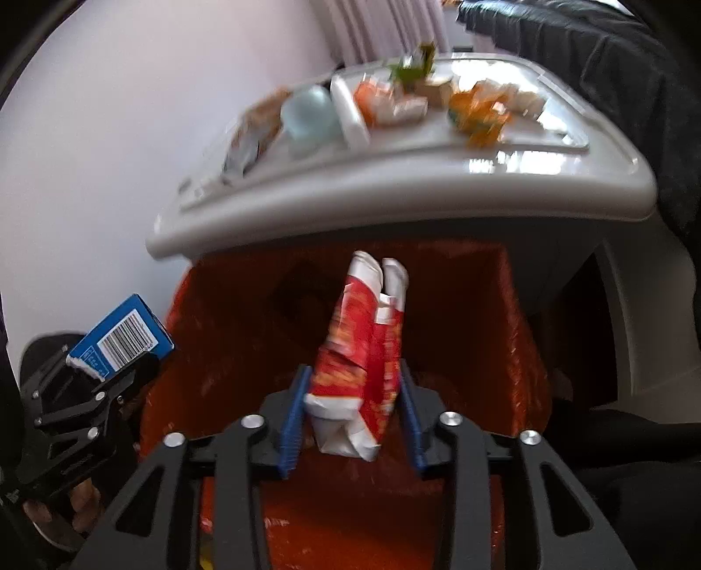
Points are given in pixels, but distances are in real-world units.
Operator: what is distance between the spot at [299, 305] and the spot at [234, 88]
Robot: 965 millimetres
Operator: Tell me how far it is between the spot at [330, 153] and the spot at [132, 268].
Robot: 574 millimetres
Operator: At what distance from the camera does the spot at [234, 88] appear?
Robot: 700 millimetres
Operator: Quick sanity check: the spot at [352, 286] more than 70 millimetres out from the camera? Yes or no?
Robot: yes
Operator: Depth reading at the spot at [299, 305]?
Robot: 337 millimetres
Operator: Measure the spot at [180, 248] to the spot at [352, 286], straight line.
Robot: 269 millimetres
